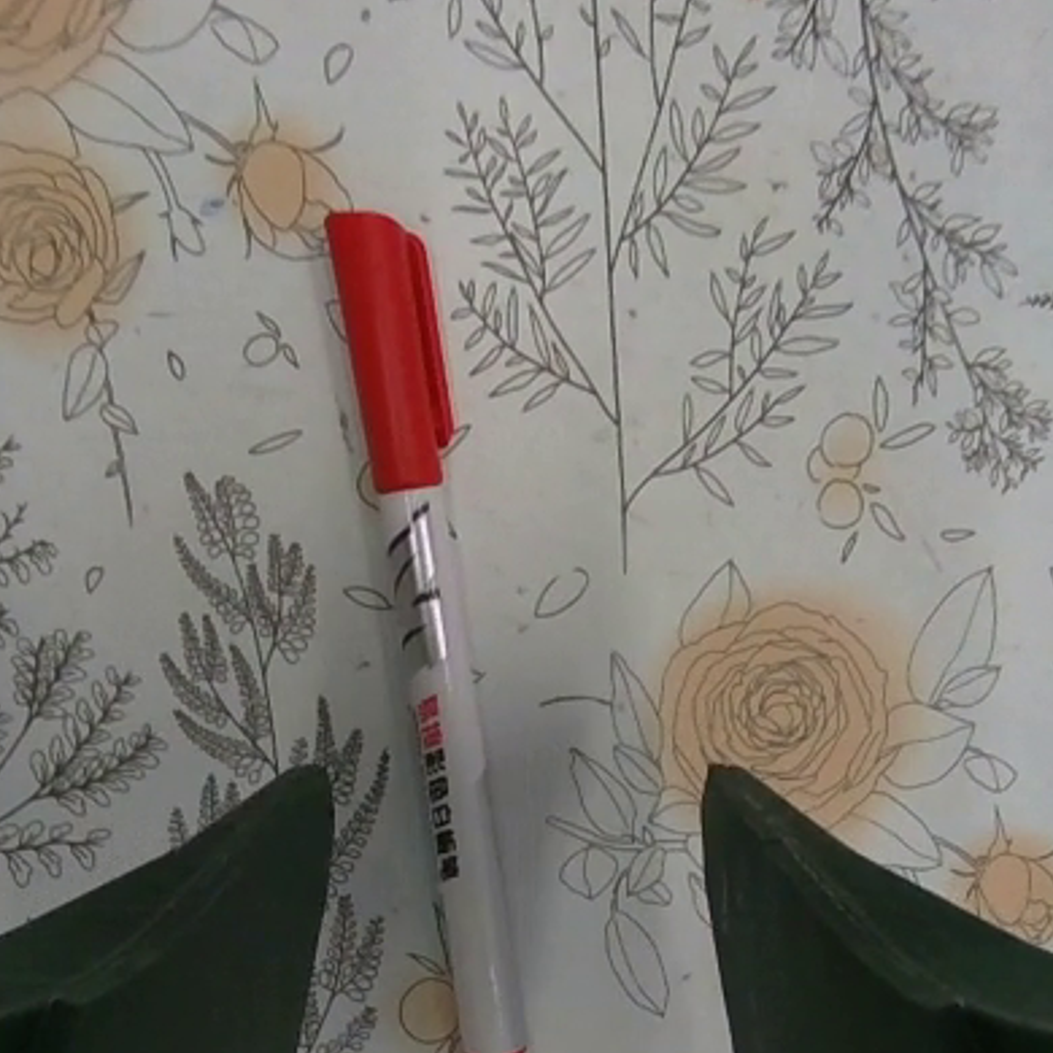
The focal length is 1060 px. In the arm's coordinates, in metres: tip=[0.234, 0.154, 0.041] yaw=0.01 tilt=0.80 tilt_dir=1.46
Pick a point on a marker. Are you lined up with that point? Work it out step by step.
Marker: pixel (390, 309)
Going straight down, the gripper lands at: (496, 755)
Error right in the picture ≈ -0.017 m
Error up in the picture ≈ 0.070 m
Picture right, in the arm's axes = (cos(yaw), sin(yaw)) = (cos(0.01), sin(0.01)) = (1.000, 0.010)
Picture up, in the arm's axes = (-sin(yaw), cos(yaw)) = (-0.010, 1.000)
Move = error right * picture right + error up * picture up = -0.017 * (1.000, 0.010) + 0.070 * (-0.010, 1.000) = (-0.018, 0.070) m
New position = tip + move = (0.234, 0.154) + (-0.018, 0.070) = (0.216, 0.224) m
Length of the move = sqrt((-0.018)^2 + 0.070^2) = 0.072 m
Lined up (within 0.02 m)? 0.072 >= 0.02, so no
